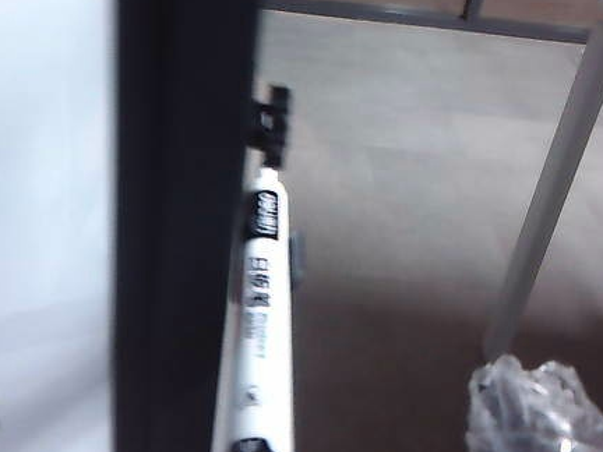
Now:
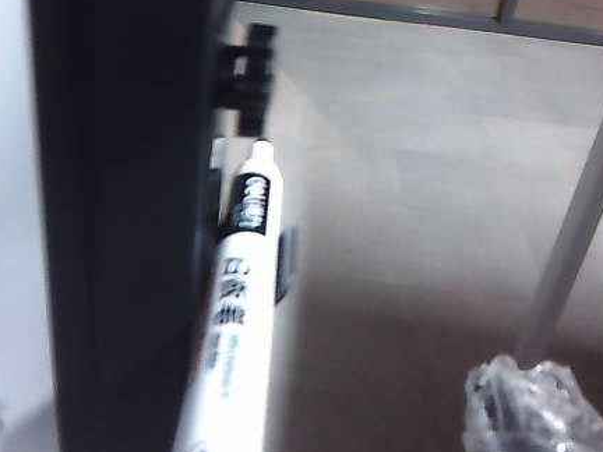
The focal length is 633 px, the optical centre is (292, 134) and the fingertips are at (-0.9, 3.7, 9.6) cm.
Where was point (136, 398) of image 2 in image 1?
[183, 366]
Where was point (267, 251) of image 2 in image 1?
[281, 253]
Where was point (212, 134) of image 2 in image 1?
[246, 167]
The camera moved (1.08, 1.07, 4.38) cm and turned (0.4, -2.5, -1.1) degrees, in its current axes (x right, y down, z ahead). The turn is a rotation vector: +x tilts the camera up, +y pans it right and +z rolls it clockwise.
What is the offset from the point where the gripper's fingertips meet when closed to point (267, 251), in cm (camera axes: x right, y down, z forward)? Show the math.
Same point in image 1: (281, 253)
Lens distortion: small
Without the rotation = (281, 253) rotated by (-0.4, 2.5, 1.1) degrees = (306, 258)
Shift in x = 306 − 267 = 39 px
Pixels from centre = 306 − 292 = 14 px
Depth = (focal length × move right − pixels from centre × move ahead) ÷ shift = (633 × 1.08 − 14 × 4.38) ÷ 39 = (683.64 − 61.32) ÷ 39 = 622.32 ÷ 39 = 16.0 cm
Right of the camera = (x − centre x) × depth ÷ focal length = (267 − 292) × 16.0 ÷ 633 = -0.6 cm
Down from the camera = (y − centre y) × depth ÷ focal length = (251 − 134) × 16.0 ÷ 633 = 3.0 cm
From the fingertips = (right, down, depth) − fingertips = (-0.6, 3.0, 16.0) − (-0.9, 3.7, 9.6) = (0.3, -0.7, 6.4) cm
Between the fingers? no
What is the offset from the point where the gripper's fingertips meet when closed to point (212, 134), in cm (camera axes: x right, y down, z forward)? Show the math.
Same point in image 1: (246, 167)
Lens distortion: small
Without the rotation = (246, 167) rotated by (-0.4, 2.5, 1.1) degrees = (273, 171)
Shift in x = 273 − 212 = 61 px
Pixels from centre = 273 − 292 = -19 px
Depth = (focal length × move right − pixels from centre × move ahead) ÷ shift = (633 × 1.08 − (-19) × 4.38) ÷ 61 = (683.64 − (-83.22)) ÷ 61 = 766.86 ÷ 61 = 12.6 cm
Right of the camera = (x − centre x) × depth ÷ focal length = (212 − 292) × 12.6 ÷ 633 = -1.6 cm
Down from the camera = (y − centre y) × depth ÷ focal length = (134 − 134) × 12.6 ÷ 633 = 0.0 cm
From the fingertips = (right, down, depth) − fingertips = (-1.6, 0.0, 12.6) − (-0.9, 3.7, 9.6) = (-0.7, -3.7, 3.0) cm
Between the fingers? no
